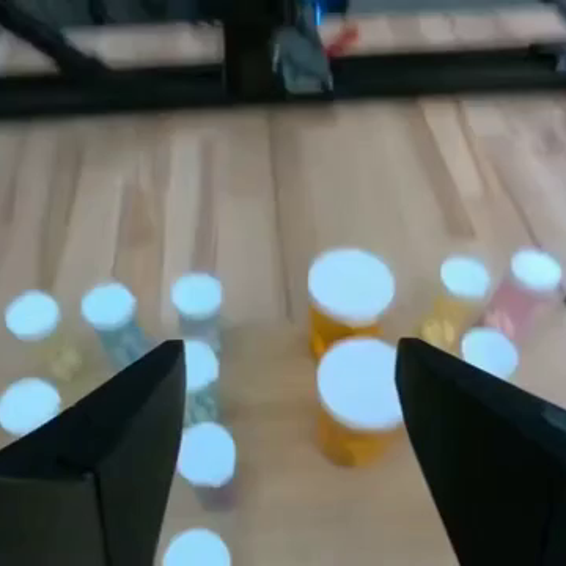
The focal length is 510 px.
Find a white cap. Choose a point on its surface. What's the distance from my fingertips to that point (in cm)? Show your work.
Where the fingertips would meet: pixel (303, 367), depth ≈ 10.9 cm
White cap: pixel (357, 385), depth ≈ 23.1 cm
Ahead = object depth - fingertip depth = 23.1 - 10.9 = 12.2 cm
Right of the fingertips ≈ 3.6 cm
Down from the fingertips ≈ 2.9 cm
Total distance = √(ahead² + right² + down²) = √(12.2² + 3.6² + 2.9²) = 13.0 cm
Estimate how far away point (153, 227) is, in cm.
44.6
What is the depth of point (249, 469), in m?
0.275
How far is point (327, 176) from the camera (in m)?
0.479
